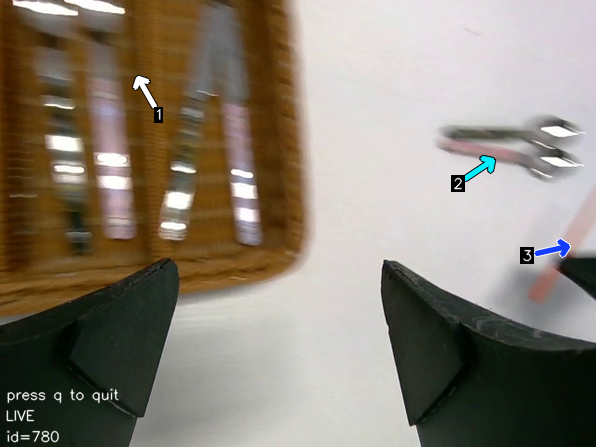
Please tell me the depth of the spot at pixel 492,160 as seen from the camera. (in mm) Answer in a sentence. The spot at pixel 492,160 is at a depth of 447 millimetres.
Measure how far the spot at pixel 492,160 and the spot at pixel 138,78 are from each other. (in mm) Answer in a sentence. Taking depth into account, the spot at pixel 492,160 and the spot at pixel 138,78 are 404 millimetres apart.
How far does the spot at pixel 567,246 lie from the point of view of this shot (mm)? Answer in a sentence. The camera sees the spot at pixel 567,246 at a depth of 497 millimetres.
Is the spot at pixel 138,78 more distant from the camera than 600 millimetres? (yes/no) No.
